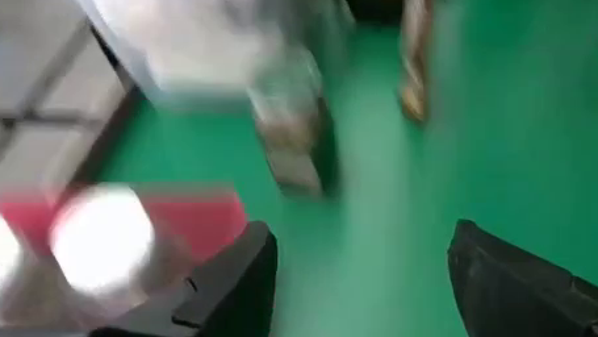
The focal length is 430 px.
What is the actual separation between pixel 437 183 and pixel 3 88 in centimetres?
274.8

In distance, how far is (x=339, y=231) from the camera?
32.6cm

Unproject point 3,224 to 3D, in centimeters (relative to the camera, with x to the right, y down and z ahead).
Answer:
(-15.4, 2.9, 22.9)

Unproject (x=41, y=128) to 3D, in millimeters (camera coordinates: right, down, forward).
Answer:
(-1242, -193, 2117)

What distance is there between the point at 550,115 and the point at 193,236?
12.14 inches

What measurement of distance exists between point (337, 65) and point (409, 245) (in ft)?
0.730

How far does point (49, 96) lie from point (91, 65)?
0.890 feet

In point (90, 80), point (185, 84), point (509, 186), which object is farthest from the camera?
point (90, 80)

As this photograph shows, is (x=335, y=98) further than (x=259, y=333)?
Yes

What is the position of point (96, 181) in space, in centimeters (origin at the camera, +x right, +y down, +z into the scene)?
(-18.8, 1.2, 40.6)

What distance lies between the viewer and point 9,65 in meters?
2.559

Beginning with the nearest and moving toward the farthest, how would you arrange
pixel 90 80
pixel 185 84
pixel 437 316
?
1. pixel 437 316
2. pixel 185 84
3. pixel 90 80

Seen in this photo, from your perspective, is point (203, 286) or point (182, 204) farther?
point (182, 204)

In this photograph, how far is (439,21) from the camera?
18.22 inches

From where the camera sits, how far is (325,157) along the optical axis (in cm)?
31.6

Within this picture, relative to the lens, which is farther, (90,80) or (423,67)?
(90,80)

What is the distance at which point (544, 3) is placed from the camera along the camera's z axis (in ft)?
1.477

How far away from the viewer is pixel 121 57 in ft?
1.300

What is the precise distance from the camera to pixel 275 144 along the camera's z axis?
0.294 m

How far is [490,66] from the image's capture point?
1.332 ft

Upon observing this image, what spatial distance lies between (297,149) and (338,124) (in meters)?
0.116

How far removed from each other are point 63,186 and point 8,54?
2813 mm

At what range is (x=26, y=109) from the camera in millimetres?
2240
